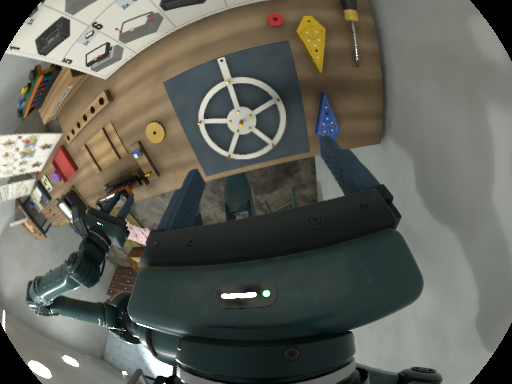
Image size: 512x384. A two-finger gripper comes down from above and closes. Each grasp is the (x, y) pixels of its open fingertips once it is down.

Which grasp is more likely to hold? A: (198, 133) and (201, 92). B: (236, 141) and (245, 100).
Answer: B

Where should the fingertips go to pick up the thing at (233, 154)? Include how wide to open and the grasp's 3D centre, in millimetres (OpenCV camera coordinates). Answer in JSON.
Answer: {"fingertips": [[223, 112], [258, 122]], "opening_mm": 74, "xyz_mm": [-29, -148, 321]}

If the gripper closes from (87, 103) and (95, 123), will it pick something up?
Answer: Yes

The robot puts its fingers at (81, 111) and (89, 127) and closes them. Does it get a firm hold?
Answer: Yes

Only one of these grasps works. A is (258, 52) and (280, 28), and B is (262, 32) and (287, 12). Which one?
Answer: B

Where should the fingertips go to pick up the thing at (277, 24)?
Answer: [[260, 17], [287, 25]]

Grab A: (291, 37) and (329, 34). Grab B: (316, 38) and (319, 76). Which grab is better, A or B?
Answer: A

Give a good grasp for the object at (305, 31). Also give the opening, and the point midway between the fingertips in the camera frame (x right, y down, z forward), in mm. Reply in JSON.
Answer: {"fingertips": [[299, 49], [329, 37]], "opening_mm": 70, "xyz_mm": [110, -278, 226]}

